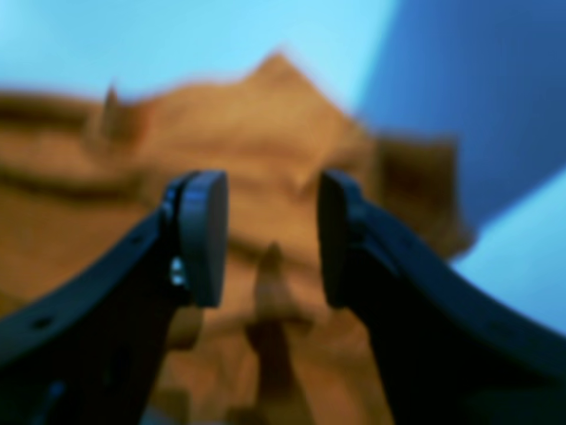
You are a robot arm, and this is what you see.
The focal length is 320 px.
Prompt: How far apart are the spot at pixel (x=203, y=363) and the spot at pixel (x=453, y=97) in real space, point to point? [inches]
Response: About 8.1 in.

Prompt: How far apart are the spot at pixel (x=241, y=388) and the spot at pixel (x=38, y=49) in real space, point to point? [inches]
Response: About 11.2 in.

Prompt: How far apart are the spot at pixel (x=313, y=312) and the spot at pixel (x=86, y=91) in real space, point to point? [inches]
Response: About 8.6 in.

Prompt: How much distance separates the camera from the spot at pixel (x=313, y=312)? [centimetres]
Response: Roughly 16.6 cm.

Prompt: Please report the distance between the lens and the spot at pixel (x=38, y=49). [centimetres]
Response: Approximately 24.0 cm.

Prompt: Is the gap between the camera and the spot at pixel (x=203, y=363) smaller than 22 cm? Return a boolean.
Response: true

